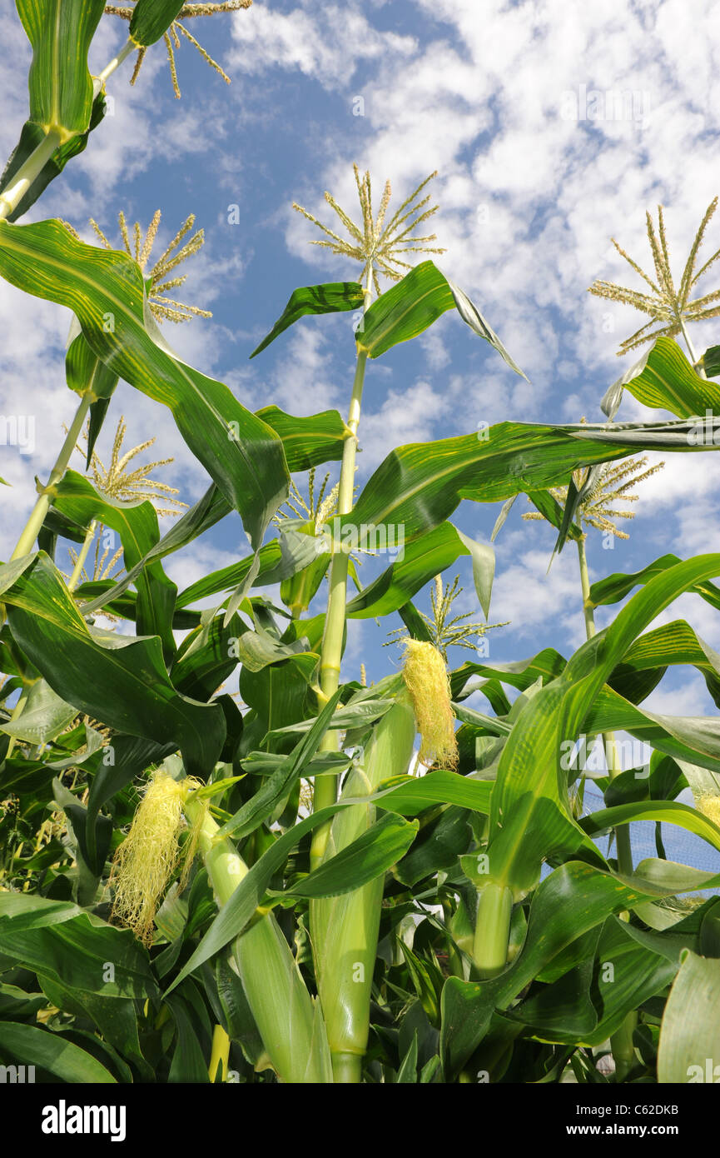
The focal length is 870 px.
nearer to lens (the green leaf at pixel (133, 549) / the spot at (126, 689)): spot at (126, 689)
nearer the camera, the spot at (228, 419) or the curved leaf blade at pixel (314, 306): spot at (228, 419)
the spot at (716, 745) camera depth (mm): 769
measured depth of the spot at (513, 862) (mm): 712
